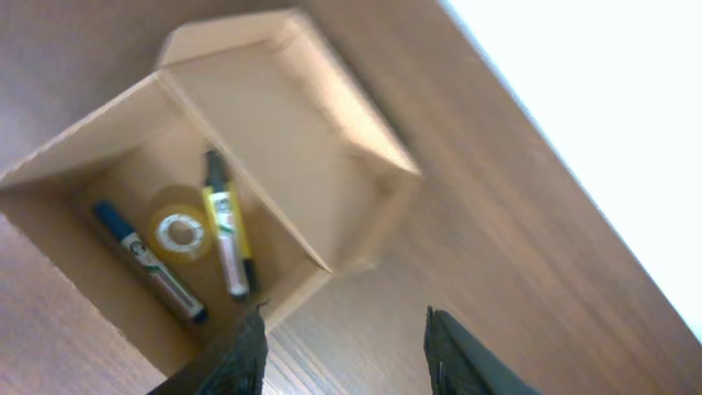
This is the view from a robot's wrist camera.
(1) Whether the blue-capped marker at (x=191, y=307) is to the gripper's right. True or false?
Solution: false
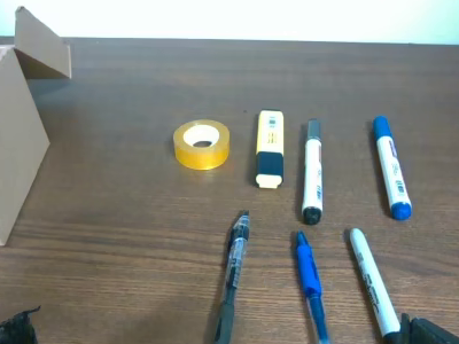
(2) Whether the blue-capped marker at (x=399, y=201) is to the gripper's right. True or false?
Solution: true
